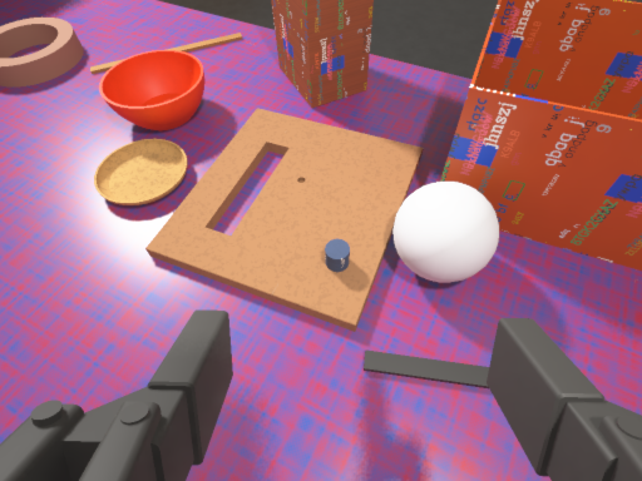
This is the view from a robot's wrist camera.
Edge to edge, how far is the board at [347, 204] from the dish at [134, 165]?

15mm

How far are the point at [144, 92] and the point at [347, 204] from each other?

256mm

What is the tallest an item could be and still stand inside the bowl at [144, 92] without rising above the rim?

36mm

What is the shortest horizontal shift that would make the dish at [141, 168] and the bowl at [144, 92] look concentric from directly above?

91mm

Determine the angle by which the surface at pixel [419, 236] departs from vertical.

33 degrees

